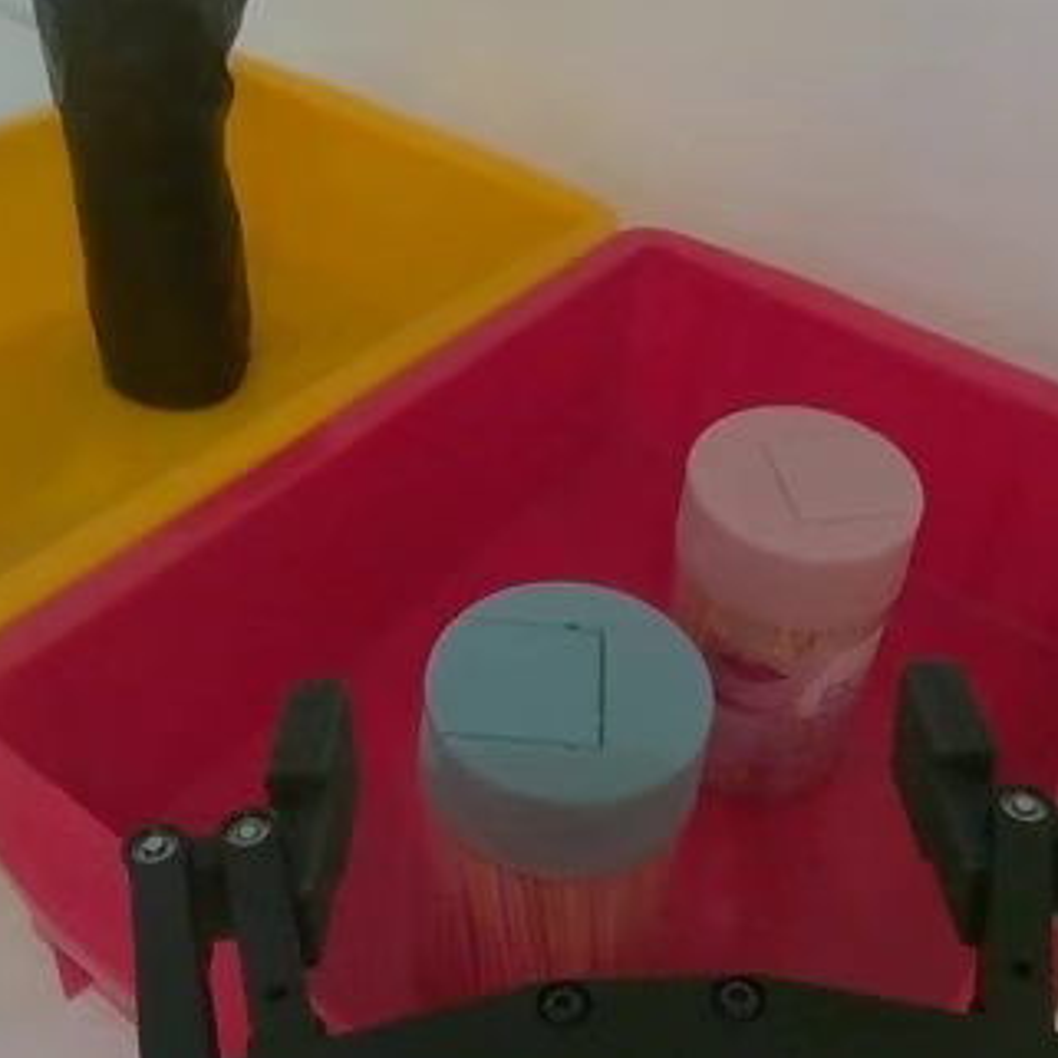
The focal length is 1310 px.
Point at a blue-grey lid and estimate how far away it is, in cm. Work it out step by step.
Pixel: (568, 693)
Edges: (553, 875), (578, 583)
Span in pixels = √((578 - 553)² + (875 - 583)²) = 293 px
True span ≈ 5.2 cm
Depth = focal length · true span / span in pixels = 1310 · 5.2 / 293 = 23.2 cm
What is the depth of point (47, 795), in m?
0.212
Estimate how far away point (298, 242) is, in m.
0.458
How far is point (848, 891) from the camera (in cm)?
28.9
